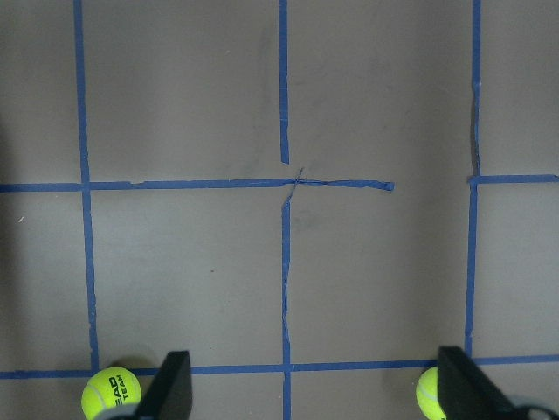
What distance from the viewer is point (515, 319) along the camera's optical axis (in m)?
0.531

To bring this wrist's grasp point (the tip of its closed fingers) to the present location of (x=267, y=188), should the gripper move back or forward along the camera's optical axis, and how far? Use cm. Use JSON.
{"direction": "forward", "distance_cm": 34.3}

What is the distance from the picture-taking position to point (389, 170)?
0.506 m

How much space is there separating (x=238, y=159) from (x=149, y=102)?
4.97 inches

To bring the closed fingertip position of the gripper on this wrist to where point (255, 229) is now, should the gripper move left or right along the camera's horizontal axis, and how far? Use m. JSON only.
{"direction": "left", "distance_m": 0.044}

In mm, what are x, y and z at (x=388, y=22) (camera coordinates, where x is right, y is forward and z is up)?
(130, 489, 228)

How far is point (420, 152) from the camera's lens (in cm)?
50.6

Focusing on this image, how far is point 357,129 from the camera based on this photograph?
500mm

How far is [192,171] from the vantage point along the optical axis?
49.8 cm

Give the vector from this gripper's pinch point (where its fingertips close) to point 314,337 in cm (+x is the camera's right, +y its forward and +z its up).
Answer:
(3.2, 36.3, -10.4)

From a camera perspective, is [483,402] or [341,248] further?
[341,248]

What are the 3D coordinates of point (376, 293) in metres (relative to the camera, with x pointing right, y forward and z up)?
(0.122, 0.521, -0.105)

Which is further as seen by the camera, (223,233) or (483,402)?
(223,233)

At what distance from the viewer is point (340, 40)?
0.489m

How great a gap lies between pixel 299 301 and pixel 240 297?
0.075m

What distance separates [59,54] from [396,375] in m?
0.579

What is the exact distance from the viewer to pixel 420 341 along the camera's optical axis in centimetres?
52.9

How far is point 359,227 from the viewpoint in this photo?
512mm

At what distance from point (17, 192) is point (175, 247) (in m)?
0.202

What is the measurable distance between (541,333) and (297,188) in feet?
1.240

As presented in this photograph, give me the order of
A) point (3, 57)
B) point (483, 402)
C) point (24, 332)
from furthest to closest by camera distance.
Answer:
point (24, 332)
point (3, 57)
point (483, 402)

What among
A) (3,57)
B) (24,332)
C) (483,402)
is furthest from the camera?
(24,332)

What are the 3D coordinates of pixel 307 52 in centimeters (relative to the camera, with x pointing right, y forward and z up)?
(3.2, 48.9, 19.1)

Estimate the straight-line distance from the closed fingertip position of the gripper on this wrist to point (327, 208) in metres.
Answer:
0.356

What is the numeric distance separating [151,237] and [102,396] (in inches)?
7.38

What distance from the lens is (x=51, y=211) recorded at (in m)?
0.496
